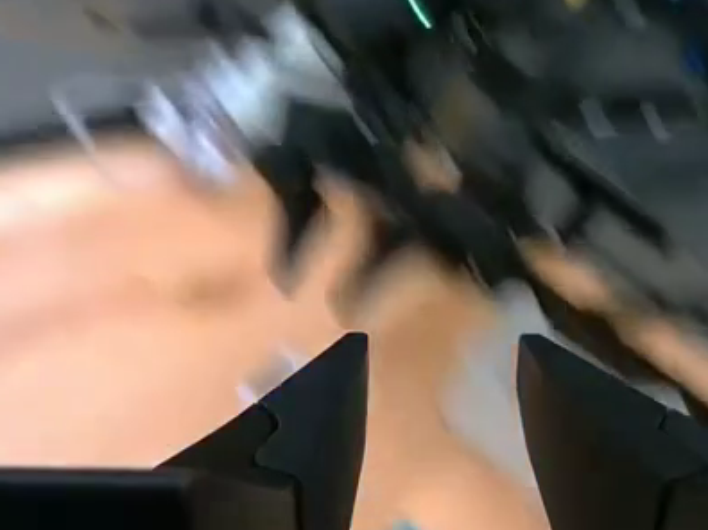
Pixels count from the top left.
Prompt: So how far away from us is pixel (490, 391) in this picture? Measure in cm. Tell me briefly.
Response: Estimated at 50.1 centimetres.

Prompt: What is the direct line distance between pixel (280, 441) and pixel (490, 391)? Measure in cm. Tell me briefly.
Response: They're about 46.3 centimetres apart.

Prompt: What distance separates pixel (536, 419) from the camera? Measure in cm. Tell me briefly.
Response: I'd estimate 9.2 centimetres.

